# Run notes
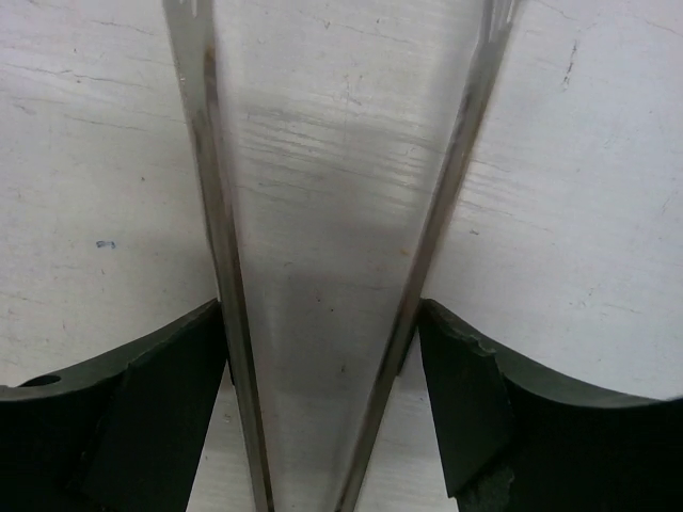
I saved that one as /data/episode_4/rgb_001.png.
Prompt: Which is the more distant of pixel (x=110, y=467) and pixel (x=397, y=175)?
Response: Pixel (x=397, y=175), I'd say.

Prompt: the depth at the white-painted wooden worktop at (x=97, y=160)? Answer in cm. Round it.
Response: It's roughly 14 cm from the lens.

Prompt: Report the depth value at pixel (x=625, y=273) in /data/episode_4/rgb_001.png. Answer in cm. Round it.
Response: I'd say 15 cm.

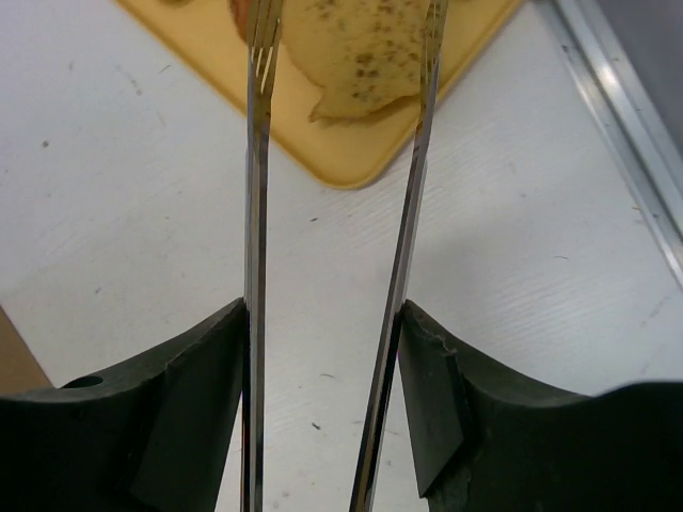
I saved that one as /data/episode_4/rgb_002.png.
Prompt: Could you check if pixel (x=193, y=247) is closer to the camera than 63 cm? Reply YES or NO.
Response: YES.

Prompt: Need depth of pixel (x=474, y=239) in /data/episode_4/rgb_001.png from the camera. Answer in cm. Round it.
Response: Depth: 15 cm.

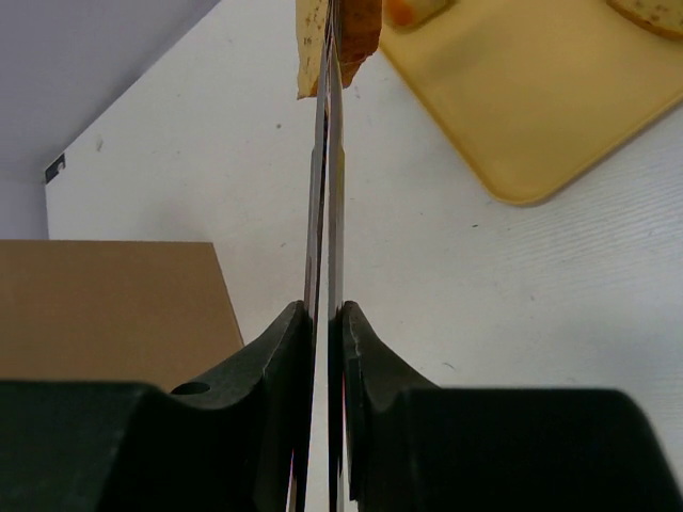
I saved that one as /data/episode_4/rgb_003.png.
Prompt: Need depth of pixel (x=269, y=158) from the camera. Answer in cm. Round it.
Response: Maybe 50 cm.

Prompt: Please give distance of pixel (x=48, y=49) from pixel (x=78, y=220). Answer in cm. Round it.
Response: Just about 33 cm.

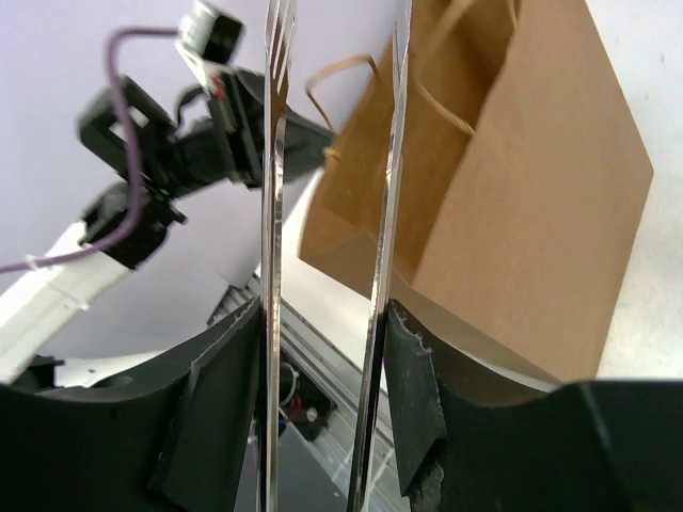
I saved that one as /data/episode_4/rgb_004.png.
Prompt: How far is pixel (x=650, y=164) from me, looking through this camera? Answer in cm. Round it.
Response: The camera is 44 cm from pixel (x=650, y=164).

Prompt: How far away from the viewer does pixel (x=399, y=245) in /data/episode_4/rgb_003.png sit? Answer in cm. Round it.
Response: Somewhere near 39 cm.

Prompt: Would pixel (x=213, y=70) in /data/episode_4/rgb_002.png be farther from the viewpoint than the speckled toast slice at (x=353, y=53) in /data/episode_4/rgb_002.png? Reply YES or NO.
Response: YES.

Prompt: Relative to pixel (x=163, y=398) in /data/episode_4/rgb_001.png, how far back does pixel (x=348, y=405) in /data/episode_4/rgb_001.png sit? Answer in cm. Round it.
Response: Pixel (x=348, y=405) in /data/episode_4/rgb_001.png is farther by 6 cm.

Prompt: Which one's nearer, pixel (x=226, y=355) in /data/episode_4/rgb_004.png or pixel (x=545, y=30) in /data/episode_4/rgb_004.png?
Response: Looks like pixel (x=226, y=355) in /data/episode_4/rgb_004.png.

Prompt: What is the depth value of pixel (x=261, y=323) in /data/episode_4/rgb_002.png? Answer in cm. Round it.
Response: Approximately 34 cm.

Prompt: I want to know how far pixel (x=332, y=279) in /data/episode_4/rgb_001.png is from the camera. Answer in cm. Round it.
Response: It's 15 cm away.

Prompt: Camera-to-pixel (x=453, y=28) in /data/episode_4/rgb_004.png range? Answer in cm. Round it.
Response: Estimated at 31 cm.

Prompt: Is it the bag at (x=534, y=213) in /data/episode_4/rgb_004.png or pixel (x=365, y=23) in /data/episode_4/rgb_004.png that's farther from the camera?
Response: Pixel (x=365, y=23) in /data/episode_4/rgb_004.png is the farther one.

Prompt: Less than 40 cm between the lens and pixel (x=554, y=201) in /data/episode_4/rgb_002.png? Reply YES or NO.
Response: YES.

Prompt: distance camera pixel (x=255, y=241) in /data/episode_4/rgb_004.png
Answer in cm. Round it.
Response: It's about 89 cm away.

